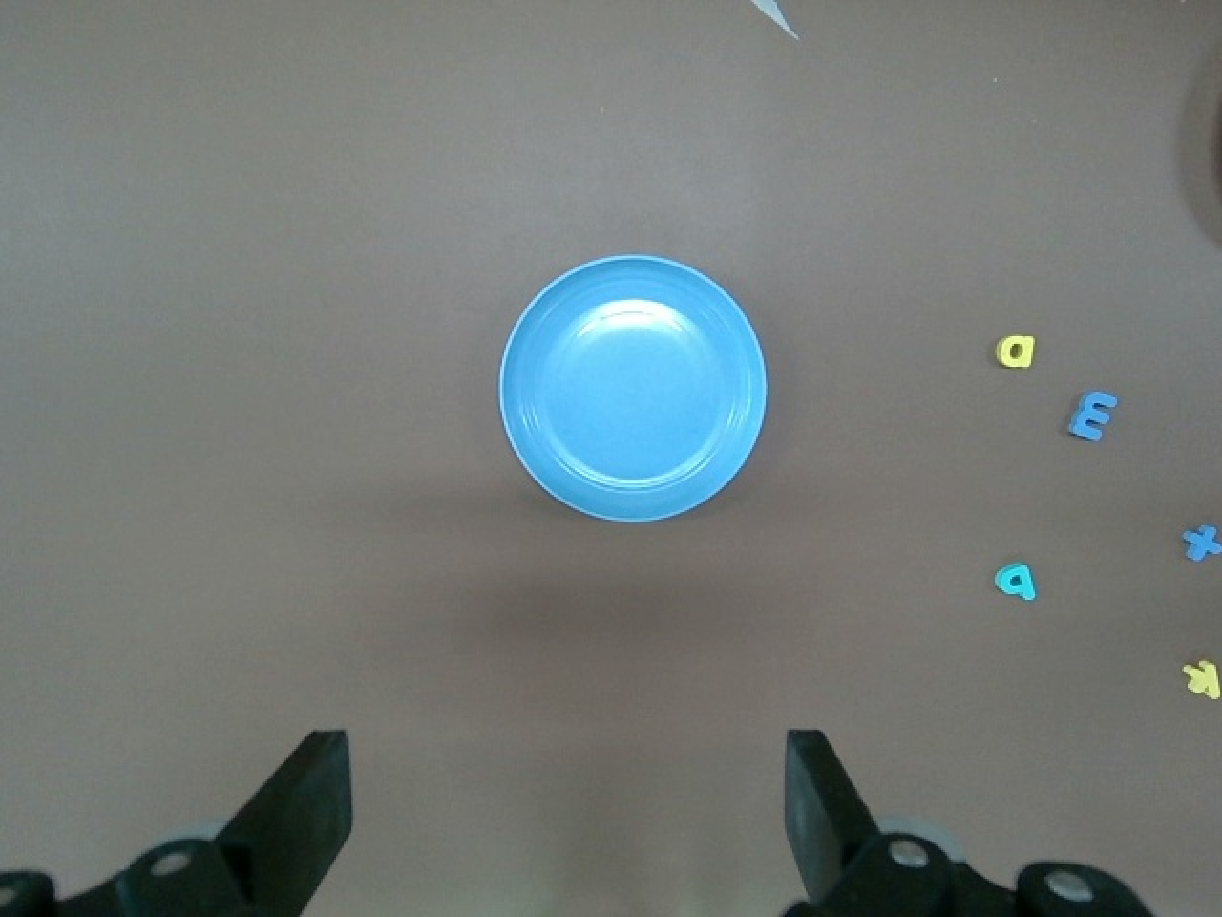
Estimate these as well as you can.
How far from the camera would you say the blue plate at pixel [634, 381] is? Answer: Close to 56.6 cm.
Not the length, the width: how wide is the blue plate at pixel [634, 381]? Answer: Roughly 19.6 cm.
